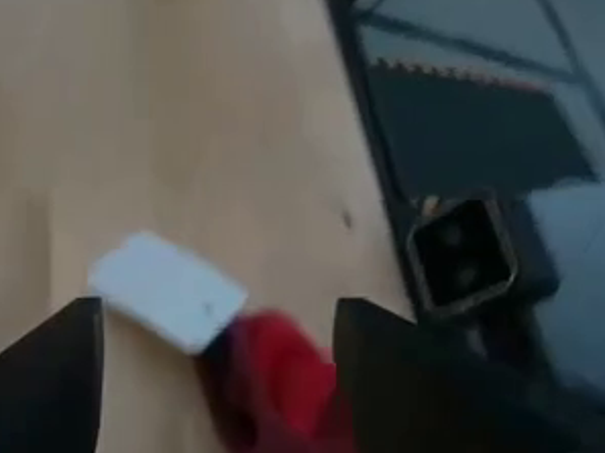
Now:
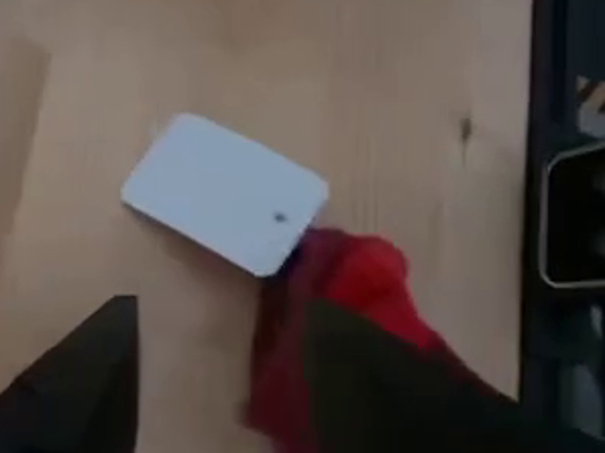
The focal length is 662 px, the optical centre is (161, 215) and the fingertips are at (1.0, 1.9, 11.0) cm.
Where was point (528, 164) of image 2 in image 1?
[395, 235]
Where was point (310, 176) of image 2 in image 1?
[232, 283]
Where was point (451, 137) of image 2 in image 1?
[338, 225]
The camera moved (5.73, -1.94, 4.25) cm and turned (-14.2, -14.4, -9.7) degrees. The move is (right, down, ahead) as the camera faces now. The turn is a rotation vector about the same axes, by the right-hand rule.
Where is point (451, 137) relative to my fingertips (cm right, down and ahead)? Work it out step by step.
Same point in image 1: (338, 225)
Lens distortion: small
Without the rotation = (338, 225) rotated by (14.2, 14.4, 9.7) degrees = (550, 100)
Shift in x = 550 - 451 = 99 px
Pixels from centre = 550 - 161 = 389 px
Depth = (focal length * move right - pixels from centre * move ahead) / shift = (662 * 5.73 - 389 * 4.25) / 99 = (3793.26 - 1653.25) / 99 = 2140.01 / 99 = 21.6 cm
Right of the camera = (x - centre x) * depth / focal length = (451 - 161) * 21.6 / 662 = 9.5 cm
Down from the camera = (y - centre y) * depth / focal length = (137 - 215) * 21.6 / 662 = -2.5 cm
Offset = (right, down, depth) - fingertips = (9.5, -2.5, 21.6) - (1.0, 1.9, 11.0) = (8.5, -4.4, 10.6) cm
Is that point where the fingertips would close? no
